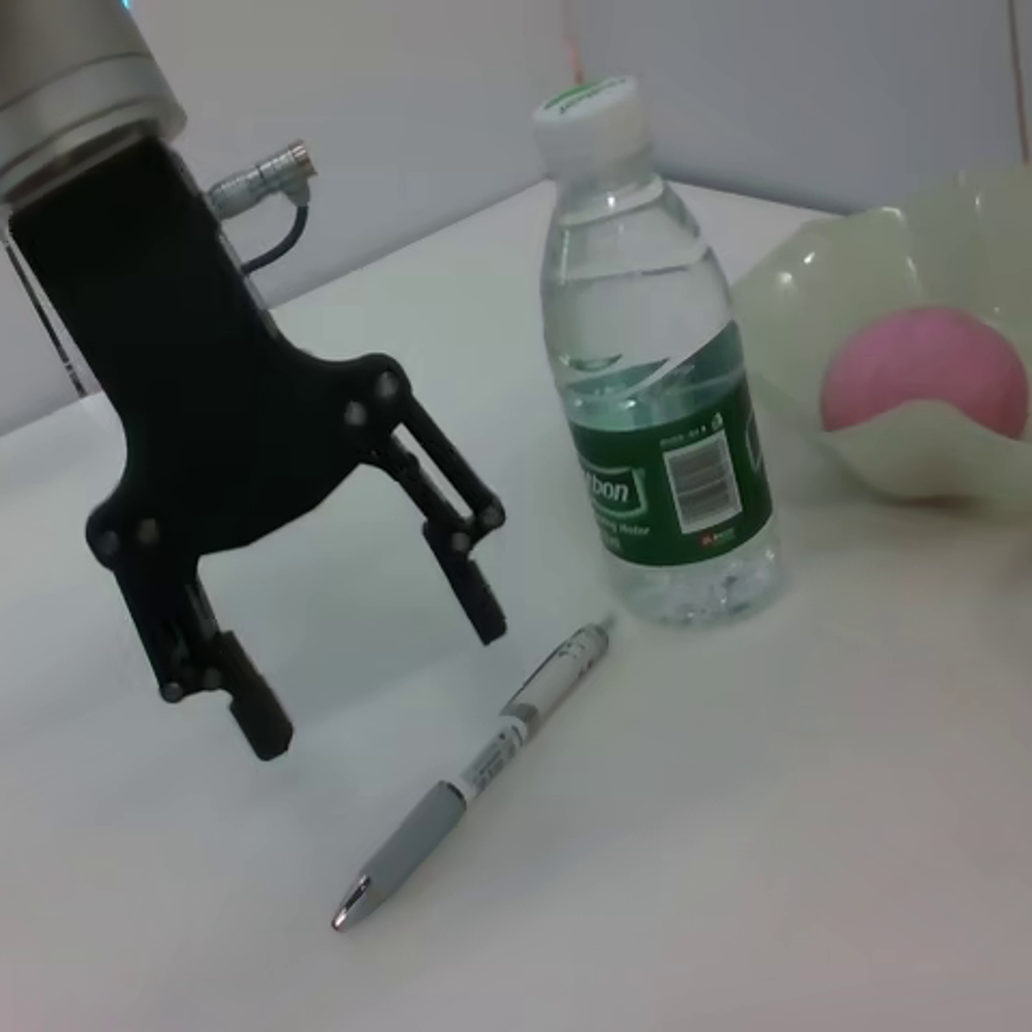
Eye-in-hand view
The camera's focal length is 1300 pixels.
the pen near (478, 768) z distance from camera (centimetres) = 41.1
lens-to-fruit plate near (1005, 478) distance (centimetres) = 42.0
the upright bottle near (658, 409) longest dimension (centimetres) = 18.1
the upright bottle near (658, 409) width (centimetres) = 5.9
